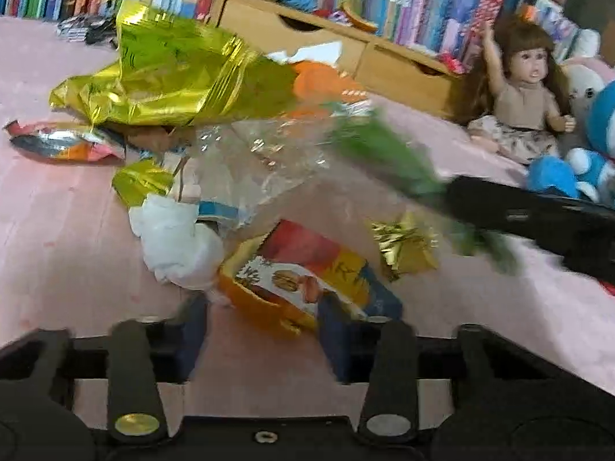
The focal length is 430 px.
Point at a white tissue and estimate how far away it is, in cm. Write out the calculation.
Pixel: (182, 243)
Edges: (145, 201), (211, 289)
Size in pixels = sqrt((211 - 145)^2 + (289 - 201)^2) = 110 px
True size ≈ 5.2 cm
Distance from the camera = focal length * true size / size in pixels = 430 * 5.2 / 110 = 20.3 cm
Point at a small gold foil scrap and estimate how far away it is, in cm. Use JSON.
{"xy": [403, 243], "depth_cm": 23.7}
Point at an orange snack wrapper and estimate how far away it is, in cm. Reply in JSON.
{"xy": [297, 283], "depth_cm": 18.3}
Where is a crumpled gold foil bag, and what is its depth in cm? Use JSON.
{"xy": [165, 76], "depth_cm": 21.2}
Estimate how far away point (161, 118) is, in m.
0.236
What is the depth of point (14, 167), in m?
0.221
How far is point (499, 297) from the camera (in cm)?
26.4
